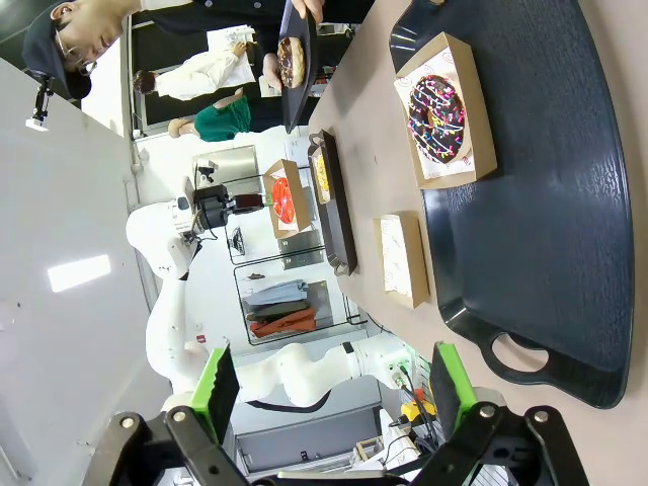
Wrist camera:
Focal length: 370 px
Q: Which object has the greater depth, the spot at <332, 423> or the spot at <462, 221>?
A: the spot at <332, 423>
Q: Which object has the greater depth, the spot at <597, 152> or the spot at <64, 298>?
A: the spot at <64, 298>
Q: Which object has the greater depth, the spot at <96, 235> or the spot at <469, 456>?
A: the spot at <96, 235>
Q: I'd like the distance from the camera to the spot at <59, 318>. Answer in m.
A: approximately 2.10 m
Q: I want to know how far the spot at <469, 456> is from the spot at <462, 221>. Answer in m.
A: approximately 0.36 m
